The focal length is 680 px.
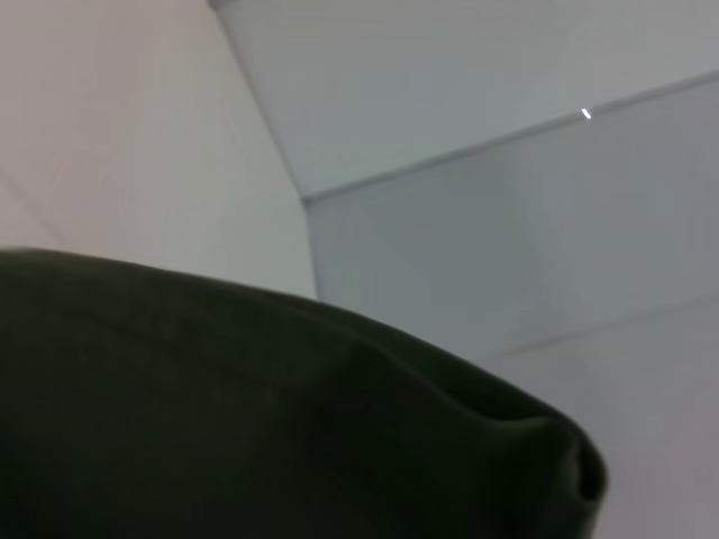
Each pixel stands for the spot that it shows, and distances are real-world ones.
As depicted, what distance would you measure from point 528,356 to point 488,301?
106mm

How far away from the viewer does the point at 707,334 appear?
2.901 feet

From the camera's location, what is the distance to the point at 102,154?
43.9 cm

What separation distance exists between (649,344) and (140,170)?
690 mm

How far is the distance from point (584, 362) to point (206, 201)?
1.787ft

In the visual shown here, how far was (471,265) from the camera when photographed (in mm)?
1035

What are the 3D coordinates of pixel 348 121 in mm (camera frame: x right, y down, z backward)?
(-5, -241, -1075)

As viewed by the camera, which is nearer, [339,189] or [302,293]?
[302,293]

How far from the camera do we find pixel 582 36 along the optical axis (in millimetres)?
1041

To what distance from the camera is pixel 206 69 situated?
767mm

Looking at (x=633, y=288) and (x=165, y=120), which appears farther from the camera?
(x=633, y=288)

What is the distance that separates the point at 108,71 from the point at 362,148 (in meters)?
0.67

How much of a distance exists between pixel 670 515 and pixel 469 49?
676mm

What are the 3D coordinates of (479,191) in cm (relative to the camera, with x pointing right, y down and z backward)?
(20.8, -13.7, -111.8)

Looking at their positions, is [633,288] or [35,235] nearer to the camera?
[35,235]

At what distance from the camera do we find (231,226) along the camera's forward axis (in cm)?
69.3

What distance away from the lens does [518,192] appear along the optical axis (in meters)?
1.10

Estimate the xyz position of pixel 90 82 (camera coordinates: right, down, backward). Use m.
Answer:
(-0.170, -0.125, -0.449)

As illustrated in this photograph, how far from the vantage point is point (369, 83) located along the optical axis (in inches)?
40.53

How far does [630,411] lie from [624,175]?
404 mm

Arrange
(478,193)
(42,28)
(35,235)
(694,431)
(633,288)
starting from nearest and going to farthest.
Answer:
(35,235), (42,28), (694,431), (633,288), (478,193)

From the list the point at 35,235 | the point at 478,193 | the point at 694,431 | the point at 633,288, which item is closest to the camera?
the point at 35,235

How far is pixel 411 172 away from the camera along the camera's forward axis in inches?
46.28
